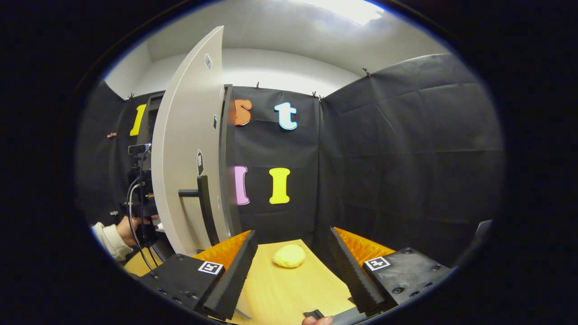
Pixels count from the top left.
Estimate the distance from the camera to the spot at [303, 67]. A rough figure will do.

About 46 in

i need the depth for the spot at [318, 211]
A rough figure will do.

About 41 in

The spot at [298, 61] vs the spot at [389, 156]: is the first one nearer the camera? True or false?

False

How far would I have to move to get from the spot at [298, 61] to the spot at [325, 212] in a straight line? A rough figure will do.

About 67 in

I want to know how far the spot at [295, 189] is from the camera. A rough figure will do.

About 40 in

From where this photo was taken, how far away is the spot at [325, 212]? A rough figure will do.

About 38 in

